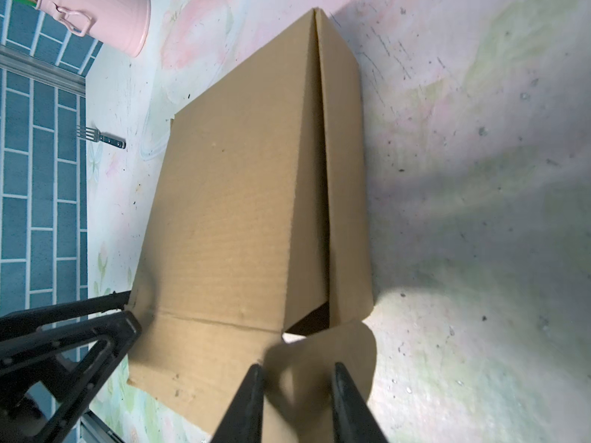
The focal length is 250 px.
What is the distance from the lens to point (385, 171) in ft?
0.534

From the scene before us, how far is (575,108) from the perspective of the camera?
0.375ft

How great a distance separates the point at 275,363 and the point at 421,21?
0.623ft

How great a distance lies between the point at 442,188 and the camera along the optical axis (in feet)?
0.468

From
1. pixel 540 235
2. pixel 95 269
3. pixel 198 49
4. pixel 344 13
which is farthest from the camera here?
pixel 95 269

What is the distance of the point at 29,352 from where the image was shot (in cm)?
11.1

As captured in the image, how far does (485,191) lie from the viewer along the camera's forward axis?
131mm

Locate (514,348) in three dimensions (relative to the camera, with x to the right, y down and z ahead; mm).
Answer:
(104, 57, 120)

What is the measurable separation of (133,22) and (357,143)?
1.421 feet

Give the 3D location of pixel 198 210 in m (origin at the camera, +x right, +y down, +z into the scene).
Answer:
(-0.060, -0.006, 0.155)

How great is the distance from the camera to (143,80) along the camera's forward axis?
409mm

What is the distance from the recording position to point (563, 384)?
10.9 centimetres

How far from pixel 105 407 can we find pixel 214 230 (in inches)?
21.69

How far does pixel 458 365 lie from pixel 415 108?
0.136 meters

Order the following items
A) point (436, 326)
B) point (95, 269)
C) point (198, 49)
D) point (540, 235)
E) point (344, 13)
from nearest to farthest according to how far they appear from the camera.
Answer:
point (540, 235) < point (436, 326) < point (344, 13) < point (198, 49) < point (95, 269)

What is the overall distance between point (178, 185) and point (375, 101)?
0.478 feet

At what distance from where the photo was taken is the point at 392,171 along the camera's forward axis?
160 millimetres

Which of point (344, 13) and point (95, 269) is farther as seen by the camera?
point (95, 269)

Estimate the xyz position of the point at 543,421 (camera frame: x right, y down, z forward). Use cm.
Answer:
(11.2, 8.5, 11.2)

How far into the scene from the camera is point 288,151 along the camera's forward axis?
0.120 m

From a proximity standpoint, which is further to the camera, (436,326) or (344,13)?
(344,13)

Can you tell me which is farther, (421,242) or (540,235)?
(421,242)

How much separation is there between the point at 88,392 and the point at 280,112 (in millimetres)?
163
